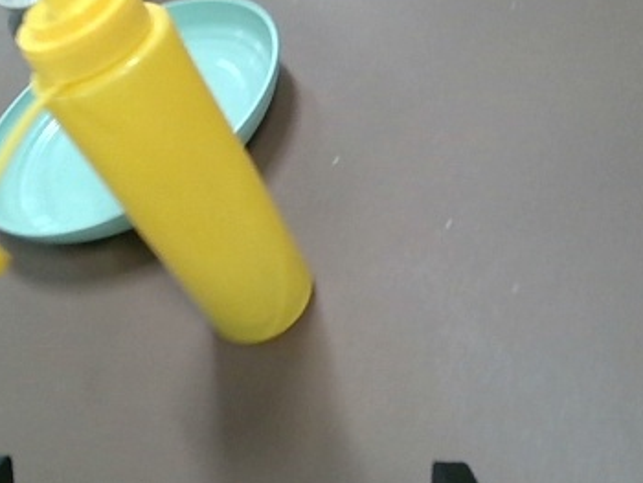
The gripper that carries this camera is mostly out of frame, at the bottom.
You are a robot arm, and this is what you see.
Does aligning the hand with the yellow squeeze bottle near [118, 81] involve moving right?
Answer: No
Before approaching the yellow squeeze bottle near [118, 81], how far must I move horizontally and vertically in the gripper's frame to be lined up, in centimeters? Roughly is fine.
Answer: 3 cm to the left; 9 cm up
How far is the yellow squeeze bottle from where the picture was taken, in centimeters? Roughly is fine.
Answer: ~20 cm
